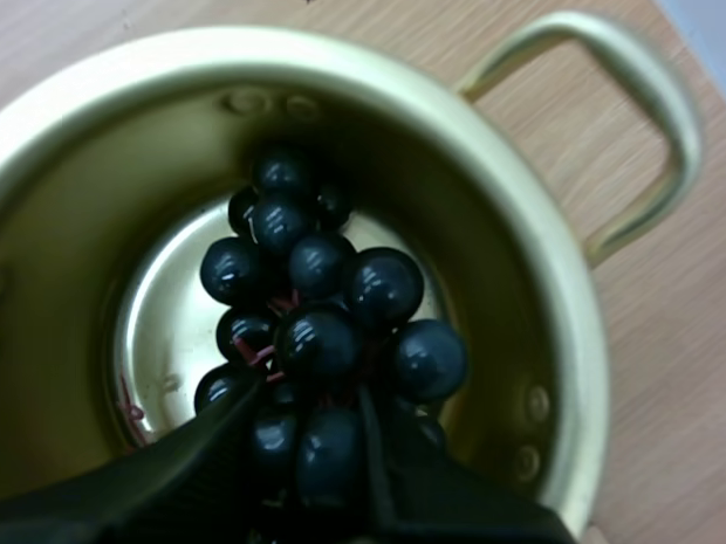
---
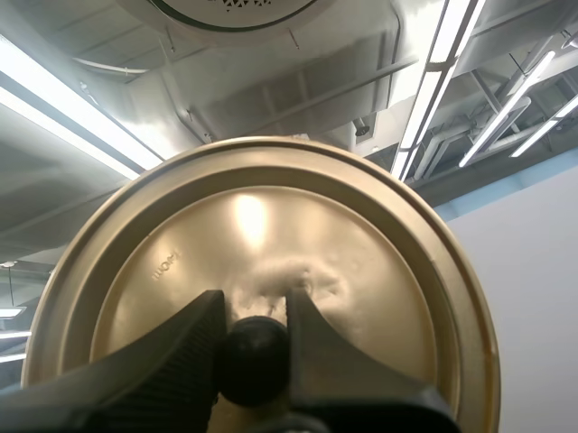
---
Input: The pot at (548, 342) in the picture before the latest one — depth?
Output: 10.5 cm.
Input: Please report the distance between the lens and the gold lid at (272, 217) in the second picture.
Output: 14.7 cm.
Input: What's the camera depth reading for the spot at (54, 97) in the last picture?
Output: 135.2 cm.
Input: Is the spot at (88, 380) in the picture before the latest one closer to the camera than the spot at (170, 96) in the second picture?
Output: Yes.
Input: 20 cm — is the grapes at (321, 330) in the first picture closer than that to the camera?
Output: Yes.
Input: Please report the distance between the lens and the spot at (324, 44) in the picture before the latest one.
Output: 10.1 cm.
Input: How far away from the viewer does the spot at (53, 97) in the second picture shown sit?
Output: 134.9 cm.
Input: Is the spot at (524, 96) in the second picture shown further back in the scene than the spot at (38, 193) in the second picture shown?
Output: Yes.
